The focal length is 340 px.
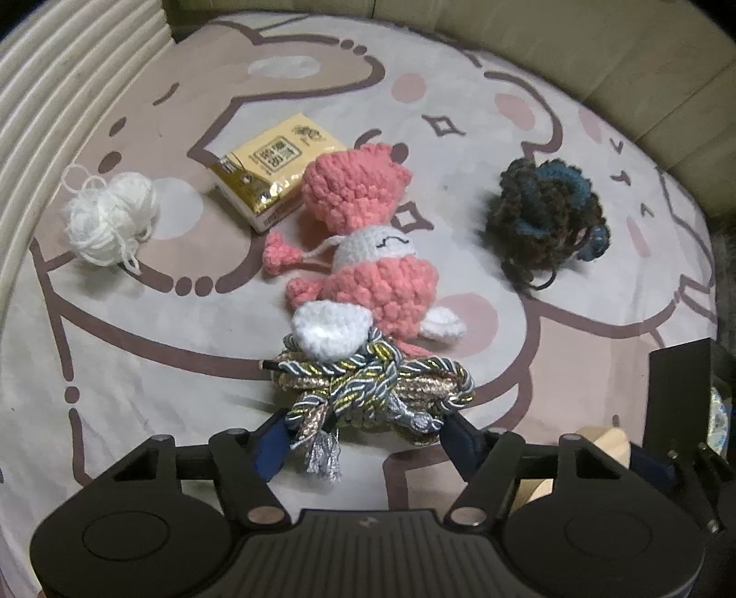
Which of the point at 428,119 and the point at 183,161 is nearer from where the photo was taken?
the point at 183,161

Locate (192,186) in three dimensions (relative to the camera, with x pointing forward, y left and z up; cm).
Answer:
(20.1, 12.1, 10.4)

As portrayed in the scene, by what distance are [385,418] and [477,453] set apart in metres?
0.042

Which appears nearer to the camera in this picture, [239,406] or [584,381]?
[239,406]

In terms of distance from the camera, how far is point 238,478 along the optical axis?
74mm

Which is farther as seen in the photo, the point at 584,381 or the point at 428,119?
the point at 428,119

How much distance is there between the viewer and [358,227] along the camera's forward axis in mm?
167

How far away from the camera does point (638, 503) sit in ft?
0.169

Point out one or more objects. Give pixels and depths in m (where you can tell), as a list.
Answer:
- ribbed cream cushion [69, 92]
- pink-and-white crocheted doll [368, 239]: 0.157 m
- beige padded surround [598, 60]
- cartoon-print bedsheet [138, 368]: 0.174 m

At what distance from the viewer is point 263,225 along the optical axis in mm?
191

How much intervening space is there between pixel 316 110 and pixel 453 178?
0.118 m

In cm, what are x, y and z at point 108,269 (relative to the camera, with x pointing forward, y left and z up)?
(18.4, 17.8, 4.6)

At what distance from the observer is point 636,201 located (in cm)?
26.4

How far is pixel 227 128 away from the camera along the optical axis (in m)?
0.213

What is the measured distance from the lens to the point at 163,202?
0.196 meters

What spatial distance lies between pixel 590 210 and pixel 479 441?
0.173 m

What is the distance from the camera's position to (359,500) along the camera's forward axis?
17.6cm

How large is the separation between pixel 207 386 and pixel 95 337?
9.3 centimetres
